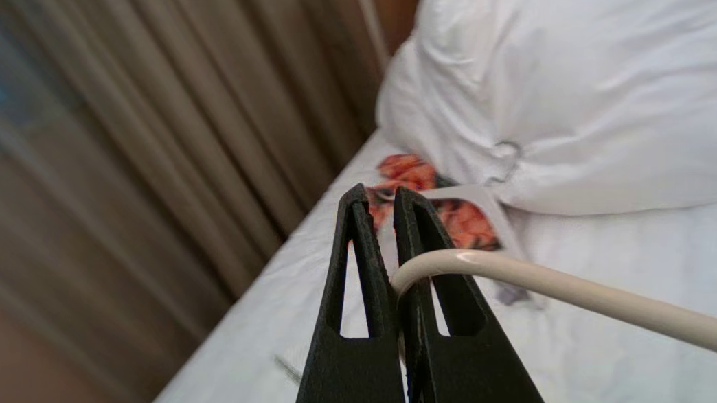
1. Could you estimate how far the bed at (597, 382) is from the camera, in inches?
22.4 in
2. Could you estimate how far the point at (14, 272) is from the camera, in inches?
47.6 in
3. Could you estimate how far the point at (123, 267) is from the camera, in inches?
57.1 in
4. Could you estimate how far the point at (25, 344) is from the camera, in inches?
48.8 in
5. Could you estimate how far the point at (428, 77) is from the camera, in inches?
38.6 in
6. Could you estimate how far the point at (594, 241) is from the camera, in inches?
29.5 in
